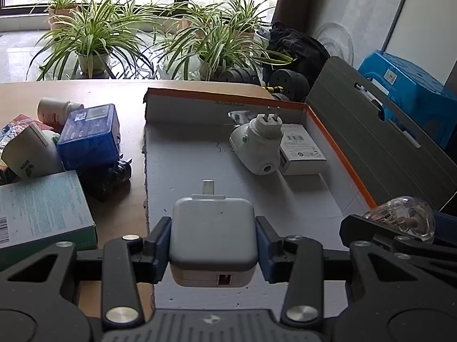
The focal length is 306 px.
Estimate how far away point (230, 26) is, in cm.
121.3
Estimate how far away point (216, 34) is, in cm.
118.7
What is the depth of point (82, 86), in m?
0.435
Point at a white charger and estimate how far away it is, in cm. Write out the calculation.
Location: (212, 238)
Edges: (171, 234), (256, 234)
Size in pixels = 256 - 171 = 85 px
Physical size: about 3.7 cm
Depth = focal length * physical size / size in pixels = 306 * 3.7 / 85 = 13.3 cm
